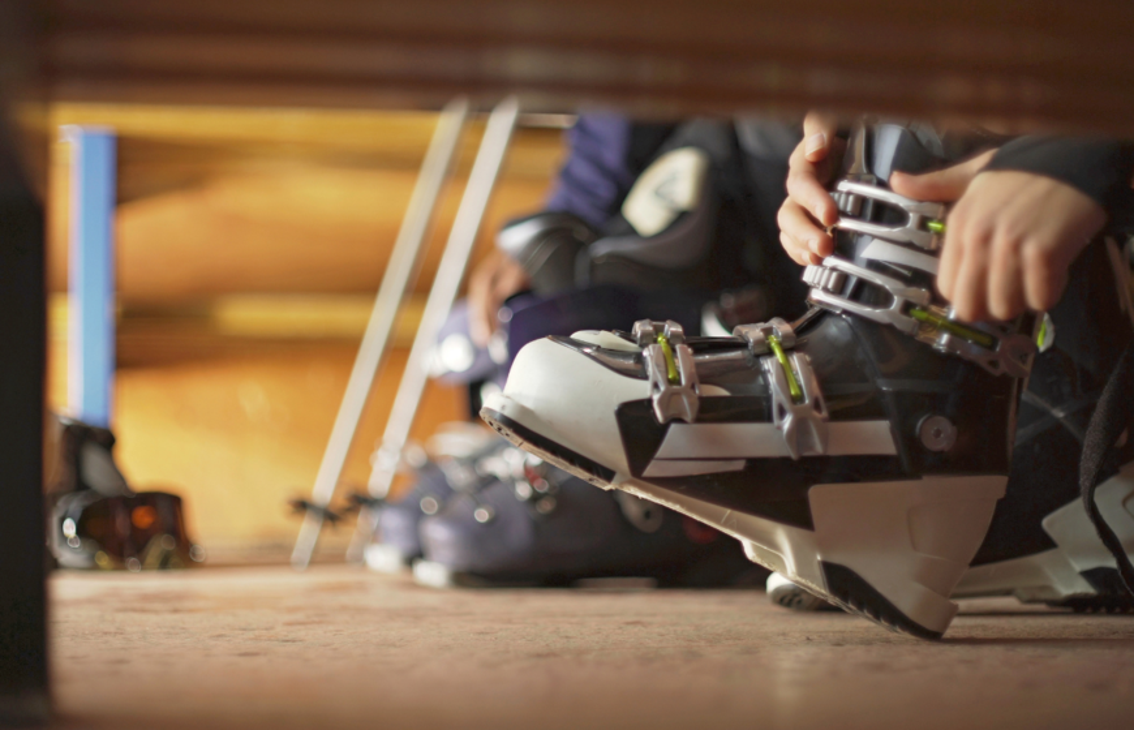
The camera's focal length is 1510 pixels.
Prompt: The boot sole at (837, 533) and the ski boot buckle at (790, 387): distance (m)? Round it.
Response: About 0.09 meters apart.

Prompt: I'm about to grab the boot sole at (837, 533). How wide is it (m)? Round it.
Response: roughly 0.07 meters

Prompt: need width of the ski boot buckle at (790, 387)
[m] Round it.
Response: Just about 0.03 meters.

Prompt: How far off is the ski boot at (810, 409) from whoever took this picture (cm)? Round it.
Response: Somewhere near 89 centimeters.

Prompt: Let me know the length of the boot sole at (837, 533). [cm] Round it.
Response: Roughly 30 centimeters at its longest.

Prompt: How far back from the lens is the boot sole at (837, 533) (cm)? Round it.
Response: 90 centimeters, roughly.

